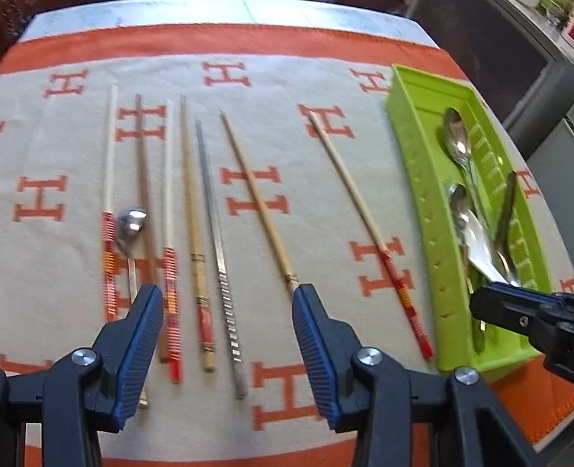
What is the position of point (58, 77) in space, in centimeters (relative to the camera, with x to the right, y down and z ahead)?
(-24.1, -16.5, 27.7)

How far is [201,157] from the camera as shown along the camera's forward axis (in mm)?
265

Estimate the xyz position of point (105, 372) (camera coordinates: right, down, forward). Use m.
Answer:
(-0.043, 0.036, 0.071)

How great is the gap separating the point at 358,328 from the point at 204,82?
0.265 meters

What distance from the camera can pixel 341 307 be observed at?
0.763 ft

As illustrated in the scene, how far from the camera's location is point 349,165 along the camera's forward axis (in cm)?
29.5

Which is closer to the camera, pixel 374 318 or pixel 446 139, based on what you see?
pixel 374 318

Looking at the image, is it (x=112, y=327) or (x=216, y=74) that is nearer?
(x=112, y=327)

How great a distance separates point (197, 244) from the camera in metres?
0.227

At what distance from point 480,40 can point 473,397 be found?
3.185 ft

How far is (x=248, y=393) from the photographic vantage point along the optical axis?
0.193 metres

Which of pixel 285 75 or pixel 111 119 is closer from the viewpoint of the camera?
pixel 111 119

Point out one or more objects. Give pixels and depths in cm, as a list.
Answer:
- orange-and-cream cloth (39,250): 19.8 cm
- small metal spoon (131,228): 21.8 cm
- metal chopstick (219,250): 23.1 cm

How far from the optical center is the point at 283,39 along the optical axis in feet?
1.234

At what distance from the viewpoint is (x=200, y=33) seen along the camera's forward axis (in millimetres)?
352

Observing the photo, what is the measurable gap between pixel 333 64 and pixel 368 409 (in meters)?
0.382

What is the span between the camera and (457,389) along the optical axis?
7.3cm

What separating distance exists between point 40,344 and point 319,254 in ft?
0.672
